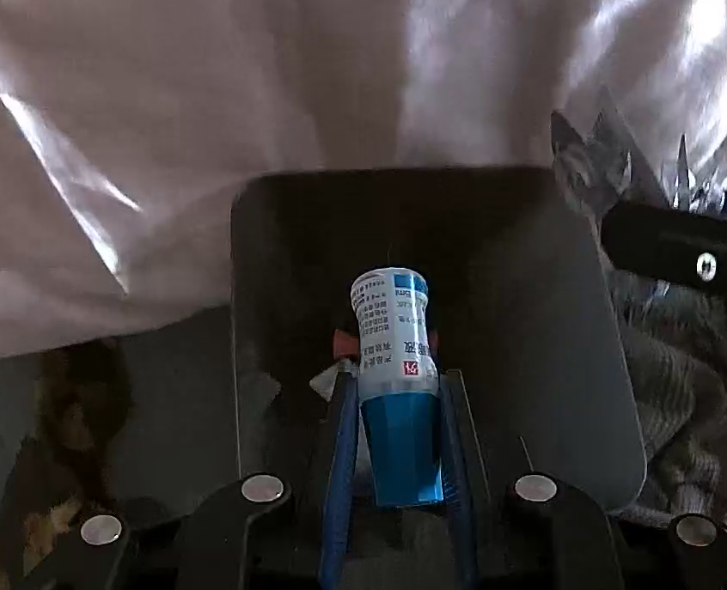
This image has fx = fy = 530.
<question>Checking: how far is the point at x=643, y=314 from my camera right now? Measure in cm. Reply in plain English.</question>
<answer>The depth is 50.3 cm.</answer>
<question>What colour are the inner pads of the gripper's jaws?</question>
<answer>The inner pads of the gripper's jaws are blue.</answer>
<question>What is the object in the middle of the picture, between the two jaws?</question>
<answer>A small labelled bottle</answer>
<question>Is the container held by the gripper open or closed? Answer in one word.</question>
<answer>Closed</answer>
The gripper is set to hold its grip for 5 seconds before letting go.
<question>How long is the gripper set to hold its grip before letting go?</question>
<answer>It is set to hold its grip for 5 seconds.</answer>
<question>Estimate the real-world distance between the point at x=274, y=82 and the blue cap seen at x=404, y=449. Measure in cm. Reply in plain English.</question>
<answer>Estimated: 15.0 cm.</answer>
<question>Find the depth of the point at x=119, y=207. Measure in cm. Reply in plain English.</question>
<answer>About 24.1 cm from the camera.</answer>
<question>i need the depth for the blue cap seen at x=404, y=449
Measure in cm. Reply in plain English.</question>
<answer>11.3 cm.</answer>
